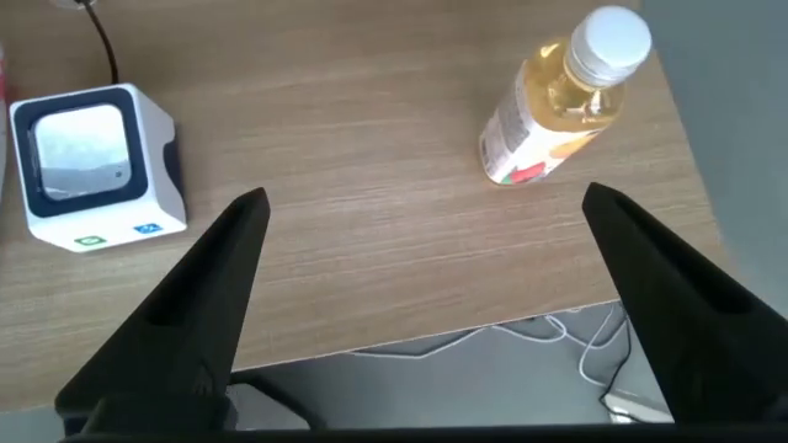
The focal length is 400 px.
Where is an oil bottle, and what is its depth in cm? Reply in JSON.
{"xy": [560, 100], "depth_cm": 24.1}
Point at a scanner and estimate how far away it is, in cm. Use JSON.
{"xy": [94, 166], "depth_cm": 29.9}
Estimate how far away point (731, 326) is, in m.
0.071
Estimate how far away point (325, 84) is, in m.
0.396
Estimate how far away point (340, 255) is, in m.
0.353
